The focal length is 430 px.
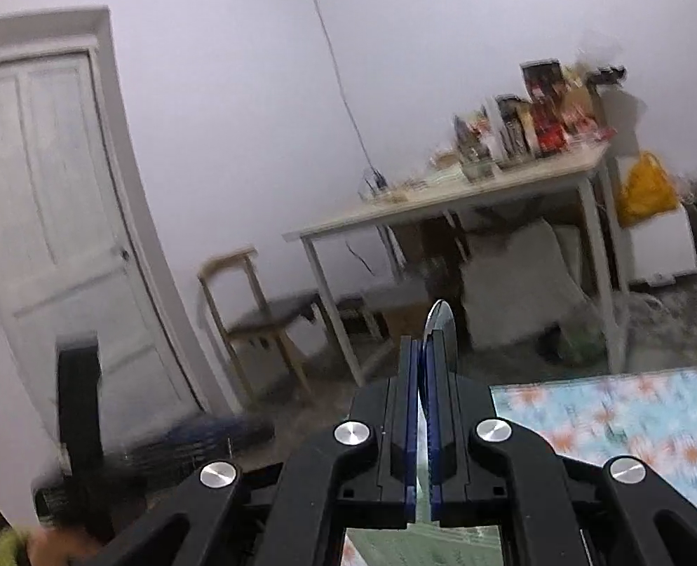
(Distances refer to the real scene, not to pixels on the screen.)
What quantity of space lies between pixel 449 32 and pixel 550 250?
149.7 cm

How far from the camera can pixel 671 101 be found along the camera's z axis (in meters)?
1.62

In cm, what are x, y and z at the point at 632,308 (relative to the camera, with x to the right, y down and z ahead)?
(112.3, 12.4, 145.5)

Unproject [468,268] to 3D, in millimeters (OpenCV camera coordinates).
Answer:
(489, -58, 1728)

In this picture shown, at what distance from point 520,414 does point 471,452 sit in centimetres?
50.1

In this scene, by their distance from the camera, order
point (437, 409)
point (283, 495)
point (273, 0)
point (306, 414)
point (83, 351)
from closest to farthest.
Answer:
1. point (283, 495)
2. point (437, 409)
3. point (83, 351)
4. point (306, 414)
5. point (273, 0)

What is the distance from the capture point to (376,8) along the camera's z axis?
8.005 feet

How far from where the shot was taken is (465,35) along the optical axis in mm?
2168

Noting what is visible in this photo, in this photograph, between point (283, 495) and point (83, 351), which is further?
point (83, 351)

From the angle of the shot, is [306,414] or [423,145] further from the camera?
[423,145]

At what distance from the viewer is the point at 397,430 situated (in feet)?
0.28

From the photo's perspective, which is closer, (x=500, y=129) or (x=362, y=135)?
(x=500, y=129)

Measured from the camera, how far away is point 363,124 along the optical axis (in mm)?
2837

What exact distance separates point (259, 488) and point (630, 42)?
248.3cm

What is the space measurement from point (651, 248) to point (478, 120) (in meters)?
1.09

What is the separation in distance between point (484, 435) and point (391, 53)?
2863 millimetres

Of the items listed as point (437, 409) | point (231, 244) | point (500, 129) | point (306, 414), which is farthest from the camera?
point (231, 244)

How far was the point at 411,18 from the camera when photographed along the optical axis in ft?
7.61

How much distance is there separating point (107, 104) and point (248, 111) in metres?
0.81

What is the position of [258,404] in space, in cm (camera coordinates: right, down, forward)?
(-45.4, 59.7, 204.9)

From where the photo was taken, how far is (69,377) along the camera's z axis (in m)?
0.23

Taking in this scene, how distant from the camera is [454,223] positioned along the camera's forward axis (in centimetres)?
248.9

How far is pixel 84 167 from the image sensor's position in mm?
1781
